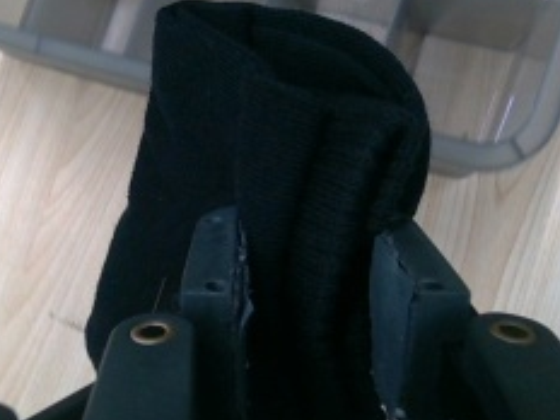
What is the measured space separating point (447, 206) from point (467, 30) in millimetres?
85

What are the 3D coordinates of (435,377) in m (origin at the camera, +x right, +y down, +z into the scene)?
(0.023, 0.025, 0.080)

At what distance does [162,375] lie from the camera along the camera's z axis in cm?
6.2

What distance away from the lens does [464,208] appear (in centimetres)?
25.7

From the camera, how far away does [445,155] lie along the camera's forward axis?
0.608ft

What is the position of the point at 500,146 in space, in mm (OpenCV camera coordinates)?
(74, -21, 181)

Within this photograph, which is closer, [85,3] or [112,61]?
[112,61]

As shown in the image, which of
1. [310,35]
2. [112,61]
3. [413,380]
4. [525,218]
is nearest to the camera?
[413,380]

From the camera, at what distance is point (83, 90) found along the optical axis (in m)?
0.305

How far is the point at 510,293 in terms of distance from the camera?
9.76 inches

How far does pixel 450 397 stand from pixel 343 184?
1.43 inches

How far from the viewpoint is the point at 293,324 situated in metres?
0.095

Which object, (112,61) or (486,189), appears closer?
(112,61)

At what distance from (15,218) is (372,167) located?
273mm

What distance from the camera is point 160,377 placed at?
2.44 inches

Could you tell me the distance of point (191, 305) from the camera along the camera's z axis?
76 millimetres

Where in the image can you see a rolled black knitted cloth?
(281, 184)

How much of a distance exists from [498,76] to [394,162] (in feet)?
0.677
